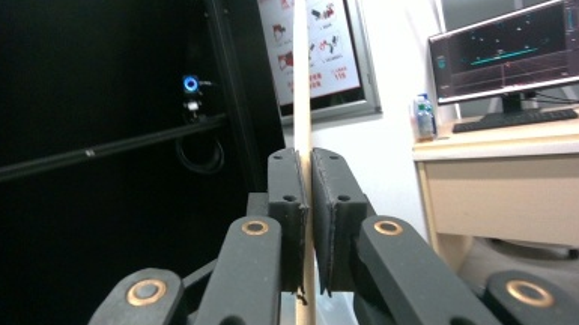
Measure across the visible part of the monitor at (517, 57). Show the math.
True size ≈ 36.2 cm
Edges: (505, 15), (529, 94)
Size in pixels = √((529 - 505)² + (94 - 15)²) = 83 px
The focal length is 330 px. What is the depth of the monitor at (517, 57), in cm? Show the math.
Depth = focal length · true size / size in pixels = 330 · 36.2 / 83 = 143.9 cm
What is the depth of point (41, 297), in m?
1.115
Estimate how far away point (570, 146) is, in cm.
105.9
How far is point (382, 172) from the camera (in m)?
1.534
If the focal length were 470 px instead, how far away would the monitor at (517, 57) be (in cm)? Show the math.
Depth = focal length · true size / size in pixels = 470 · 36.2 / 83 = 205.0 cm
